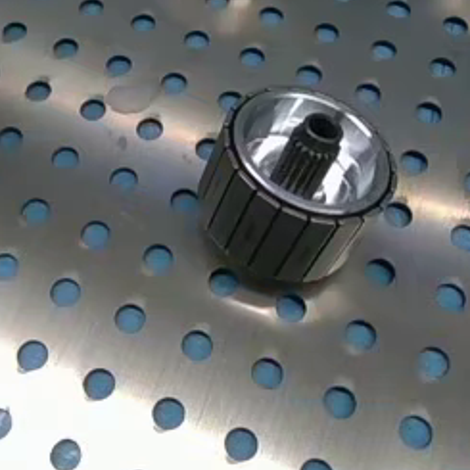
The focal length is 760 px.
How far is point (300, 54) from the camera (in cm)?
21.3
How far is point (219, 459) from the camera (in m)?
0.153
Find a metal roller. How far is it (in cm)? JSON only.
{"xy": [300, 169], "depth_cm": 15.6}
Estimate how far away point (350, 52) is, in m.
0.213
